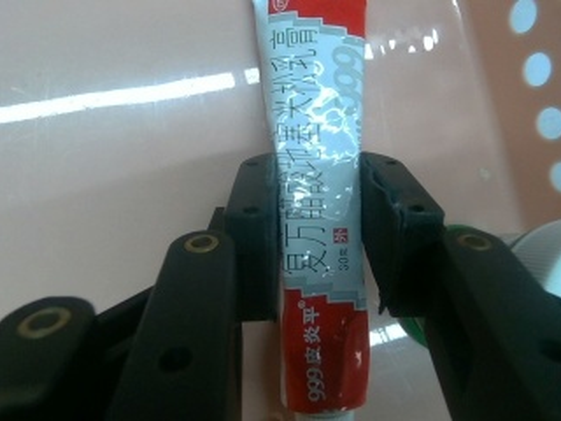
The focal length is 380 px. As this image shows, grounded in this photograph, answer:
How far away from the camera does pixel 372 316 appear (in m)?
0.110

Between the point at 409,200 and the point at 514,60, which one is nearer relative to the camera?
the point at 409,200

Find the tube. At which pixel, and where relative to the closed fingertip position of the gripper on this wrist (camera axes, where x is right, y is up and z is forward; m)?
(318,176), offset (0.000, 0.004, -0.011)

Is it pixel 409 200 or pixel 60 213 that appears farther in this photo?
pixel 60 213

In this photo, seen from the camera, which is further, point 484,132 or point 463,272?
point 484,132

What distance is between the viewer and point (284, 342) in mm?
99

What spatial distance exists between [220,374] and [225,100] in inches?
3.11

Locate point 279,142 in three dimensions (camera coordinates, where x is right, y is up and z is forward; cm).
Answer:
(0.0, 1.7, 9.7)

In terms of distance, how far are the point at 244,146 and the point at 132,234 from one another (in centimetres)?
3.9

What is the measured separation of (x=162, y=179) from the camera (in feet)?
0.348

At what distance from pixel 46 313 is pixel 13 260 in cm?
4.9

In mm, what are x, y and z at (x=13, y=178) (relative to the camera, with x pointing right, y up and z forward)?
(-69, 8, 101)

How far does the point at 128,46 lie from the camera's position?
0.348 ft

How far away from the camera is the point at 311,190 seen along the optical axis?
0.319ft

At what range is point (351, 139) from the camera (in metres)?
0.096

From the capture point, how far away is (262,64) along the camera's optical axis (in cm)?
10.1

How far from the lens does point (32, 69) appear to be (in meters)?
0.103

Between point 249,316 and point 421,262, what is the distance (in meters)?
0.039
